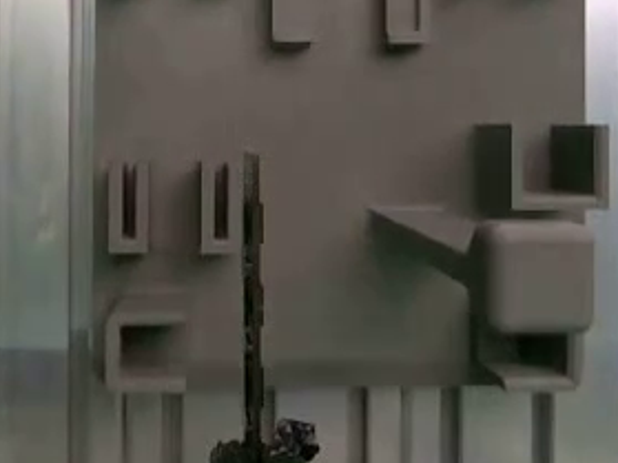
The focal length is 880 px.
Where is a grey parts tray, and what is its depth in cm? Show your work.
Pixel: (368, 29)
Edges: (96, 129), (603, 129)
Apparent size = 603 − 96 = 507 px
Real size ≈ 20.1 cm
Depth = focal length × real size / apparent size = 880 × 20.1 / 507 = 34.9 cm
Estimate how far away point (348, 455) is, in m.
0.376
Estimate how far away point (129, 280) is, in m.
0.367
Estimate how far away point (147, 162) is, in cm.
36.5
